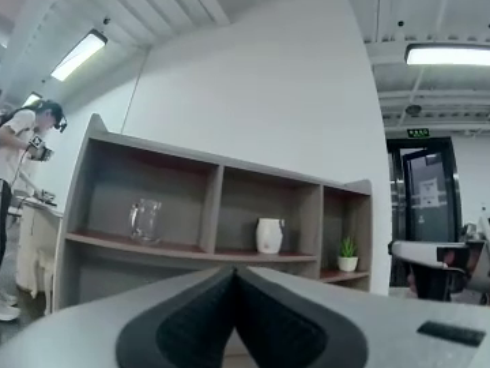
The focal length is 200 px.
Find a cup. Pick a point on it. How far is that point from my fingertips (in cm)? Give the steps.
Where the fingertips would meet: at (248, 263), depth ~ 11.0 cm
Cup: at (268, 235), depth ~ 53.0 cm
Forward = object depth - fingertip depth = 53.0 - 11.0 = 42.0 cm
Right of the fingertips ~ 8.4 cm
Down from the fingertips ~ 12.4 cm
Distance = sqrt(forward**2 + right**2 + down**2) = sqrt(42.0**2 + 8.4**2 + 12.4**2) = 44.6 cm
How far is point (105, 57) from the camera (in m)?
2.192
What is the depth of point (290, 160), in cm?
99.2
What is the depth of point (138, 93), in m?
1.854
